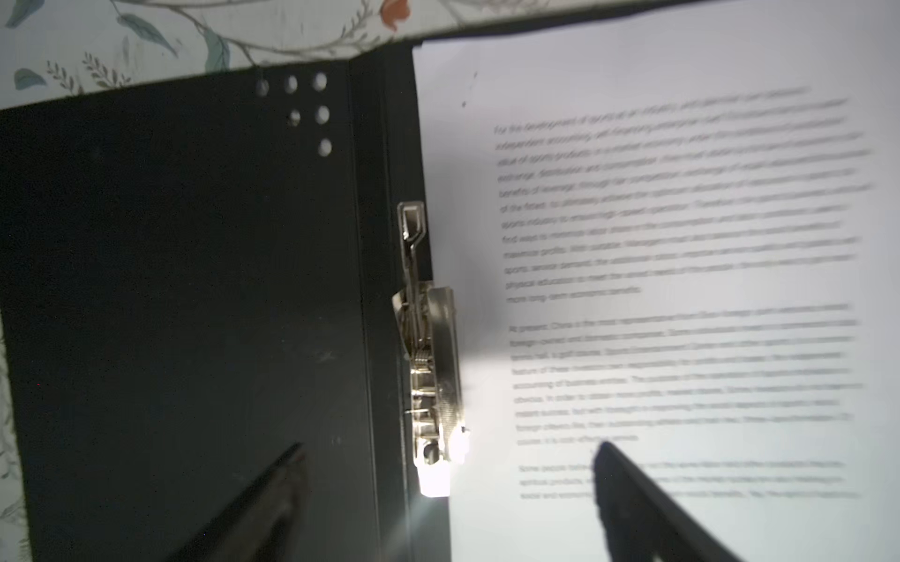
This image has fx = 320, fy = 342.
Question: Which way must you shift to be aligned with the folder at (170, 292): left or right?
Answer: left

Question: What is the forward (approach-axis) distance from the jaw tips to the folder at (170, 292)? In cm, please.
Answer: 9.4

